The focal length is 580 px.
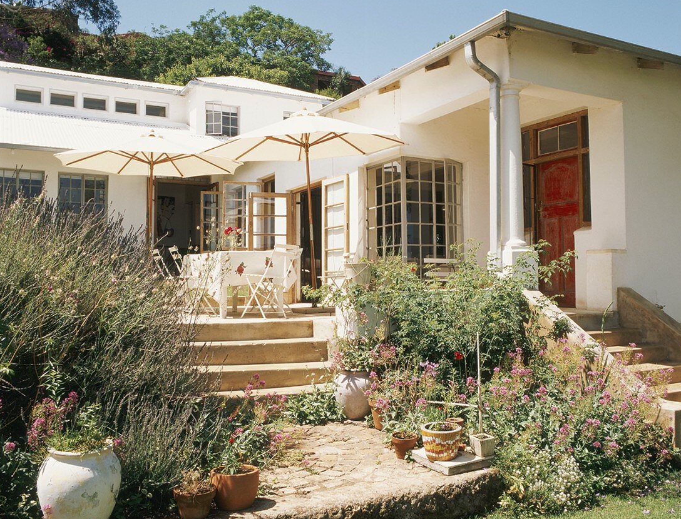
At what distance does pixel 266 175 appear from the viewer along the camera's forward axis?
11.7 metres

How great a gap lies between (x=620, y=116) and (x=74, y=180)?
10.6 meters

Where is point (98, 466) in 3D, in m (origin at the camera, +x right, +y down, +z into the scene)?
(-1.30, 1.11, 3.10)

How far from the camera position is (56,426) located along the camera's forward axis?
3.32 m

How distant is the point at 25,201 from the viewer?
5.13 meters

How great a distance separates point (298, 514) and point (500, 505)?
5.03 ft

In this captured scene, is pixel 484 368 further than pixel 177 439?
Yes

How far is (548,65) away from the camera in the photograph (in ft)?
22.4

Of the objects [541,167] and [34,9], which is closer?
[541,167]

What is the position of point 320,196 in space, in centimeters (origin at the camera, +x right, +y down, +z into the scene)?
(-38, -116, 1066)

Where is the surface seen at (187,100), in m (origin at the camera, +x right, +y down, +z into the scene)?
(-4.20, -4.36, 15.85)

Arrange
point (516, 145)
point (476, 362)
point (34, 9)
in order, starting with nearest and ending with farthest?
point (476, 362) < point (516, 145) < point (34, 9)

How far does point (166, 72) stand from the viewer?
93.9ft

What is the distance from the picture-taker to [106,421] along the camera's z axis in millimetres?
3664

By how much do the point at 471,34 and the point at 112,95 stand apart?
11669 mm

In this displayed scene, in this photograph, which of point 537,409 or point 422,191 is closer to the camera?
point 537,409

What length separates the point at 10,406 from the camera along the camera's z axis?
12.1ft

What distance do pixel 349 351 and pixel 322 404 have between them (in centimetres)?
57

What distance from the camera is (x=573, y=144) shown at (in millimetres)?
8157

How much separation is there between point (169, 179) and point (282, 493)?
42.5 feet

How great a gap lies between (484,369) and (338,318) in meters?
1.61

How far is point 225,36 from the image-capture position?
1377 inches

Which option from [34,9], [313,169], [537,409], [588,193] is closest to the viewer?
[537,409]
